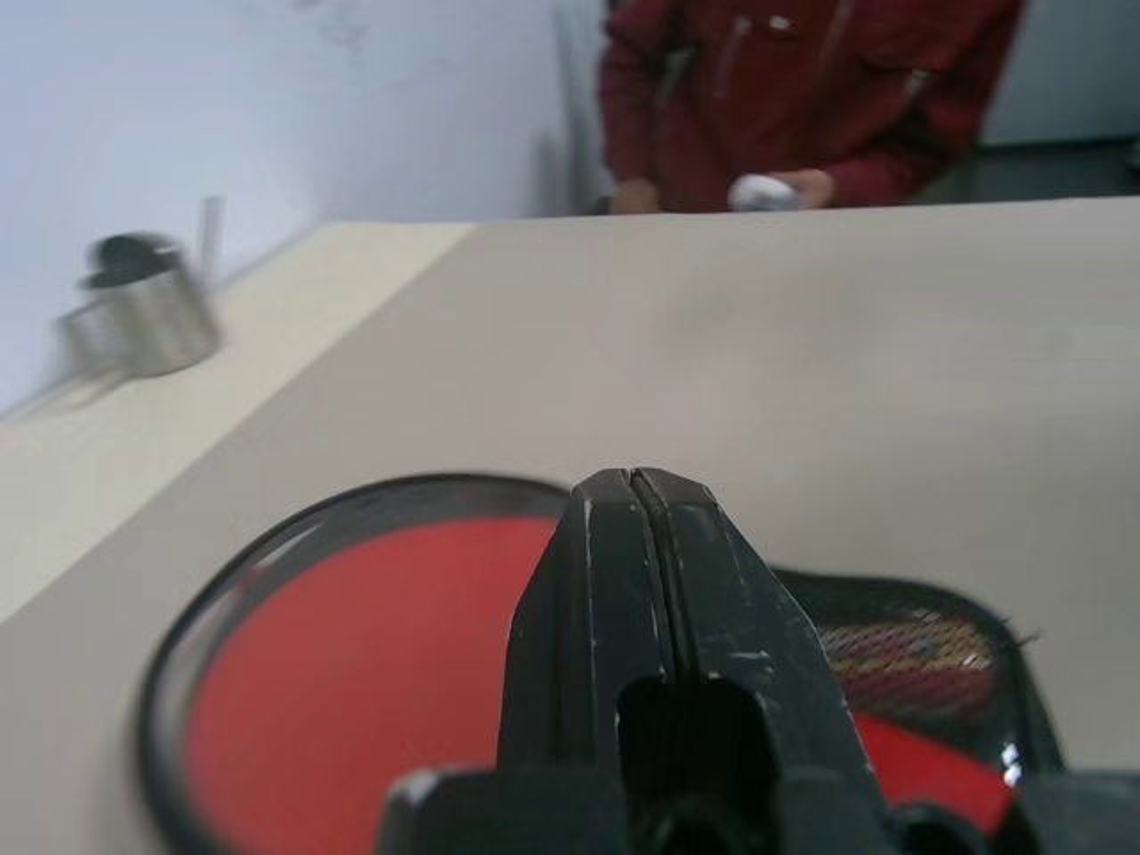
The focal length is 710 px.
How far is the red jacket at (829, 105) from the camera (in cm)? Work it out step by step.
Real size ≈ 47.3 cm
Opposite edges: (602, 105), (985, 105)
Apparent size = 985 − 602 = 383 px
Distance = focal length × real size / apparent size = 710 × 47.3 / 383 = 87.7 cm
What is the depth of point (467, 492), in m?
0.330
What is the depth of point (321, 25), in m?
0.814
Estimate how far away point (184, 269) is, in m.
0.577
